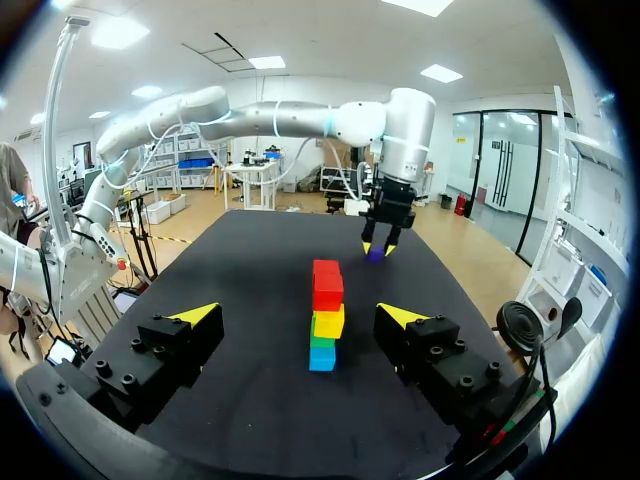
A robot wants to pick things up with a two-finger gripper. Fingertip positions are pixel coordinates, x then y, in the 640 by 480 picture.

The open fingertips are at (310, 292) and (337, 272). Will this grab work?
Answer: No

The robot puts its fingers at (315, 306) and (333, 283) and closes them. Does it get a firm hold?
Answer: No

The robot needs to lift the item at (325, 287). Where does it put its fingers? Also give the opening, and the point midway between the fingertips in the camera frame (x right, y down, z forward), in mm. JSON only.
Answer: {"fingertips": [[303, 296], [347, 297]], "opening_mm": 52, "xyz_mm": [23, 76, 240]}

